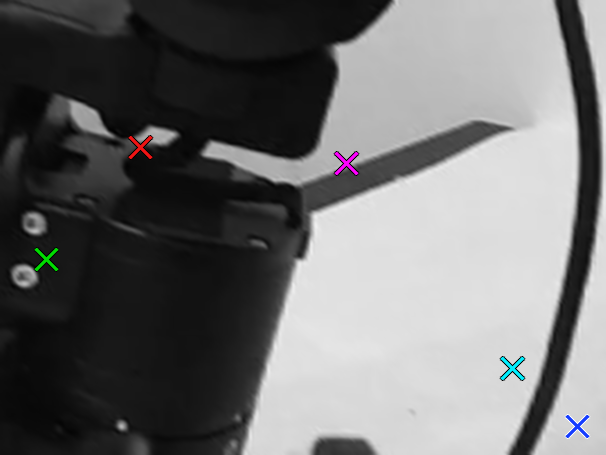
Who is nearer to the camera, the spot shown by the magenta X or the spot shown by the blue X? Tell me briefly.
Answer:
The spot shown by the blue X.
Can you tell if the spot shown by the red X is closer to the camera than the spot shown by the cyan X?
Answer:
Yes.
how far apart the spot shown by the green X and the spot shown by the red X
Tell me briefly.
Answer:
Approximately 39 millimeters.
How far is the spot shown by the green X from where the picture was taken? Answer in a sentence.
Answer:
It's about 223 millimeters away.
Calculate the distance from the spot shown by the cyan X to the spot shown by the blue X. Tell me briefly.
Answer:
Best guess: 58 millimeters.
